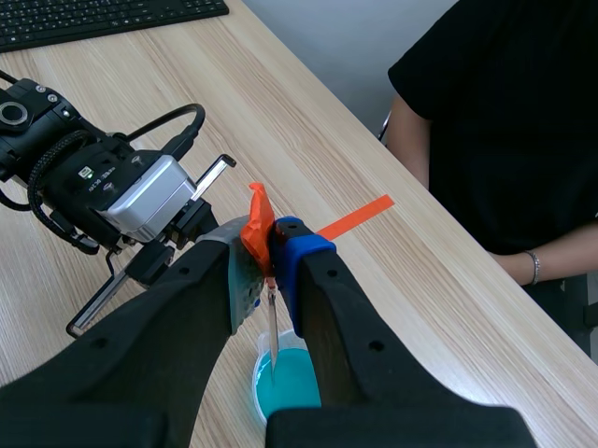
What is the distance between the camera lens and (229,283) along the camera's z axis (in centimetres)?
10.4

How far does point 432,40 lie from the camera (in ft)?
2.04

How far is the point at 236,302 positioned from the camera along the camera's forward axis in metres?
0.11

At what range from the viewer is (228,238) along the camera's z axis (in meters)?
0.11

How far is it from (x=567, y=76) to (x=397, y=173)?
0.886 ft

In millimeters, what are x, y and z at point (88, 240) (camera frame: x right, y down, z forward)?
(-154, 13, 258)

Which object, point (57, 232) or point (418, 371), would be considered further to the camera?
point (57, 232)

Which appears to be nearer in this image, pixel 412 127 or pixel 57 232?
pixel 57 232

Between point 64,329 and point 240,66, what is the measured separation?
1.569 ft

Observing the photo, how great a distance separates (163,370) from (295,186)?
45.1 centimetres

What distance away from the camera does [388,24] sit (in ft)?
2.69

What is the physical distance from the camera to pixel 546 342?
456mm

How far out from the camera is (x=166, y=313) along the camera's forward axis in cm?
7.3

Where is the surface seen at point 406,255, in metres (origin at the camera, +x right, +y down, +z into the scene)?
(0.136, 0.044, 0.488)

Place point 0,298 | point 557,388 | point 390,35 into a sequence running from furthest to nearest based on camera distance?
point 390,35, point 557,388, point 0,298

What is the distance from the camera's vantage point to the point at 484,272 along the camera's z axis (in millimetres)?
496

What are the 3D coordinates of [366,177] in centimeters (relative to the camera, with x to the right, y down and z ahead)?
(9.3, -6.6, 54.7)

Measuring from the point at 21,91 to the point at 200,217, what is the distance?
14.5cm

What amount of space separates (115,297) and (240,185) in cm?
20.7

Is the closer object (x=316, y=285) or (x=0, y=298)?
(x=316, y=285)

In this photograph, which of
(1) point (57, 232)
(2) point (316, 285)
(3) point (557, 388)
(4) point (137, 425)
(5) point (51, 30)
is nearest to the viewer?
(4) point (137, 425)

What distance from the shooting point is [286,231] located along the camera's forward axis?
0.373 feet

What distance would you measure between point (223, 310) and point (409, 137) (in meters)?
0.66
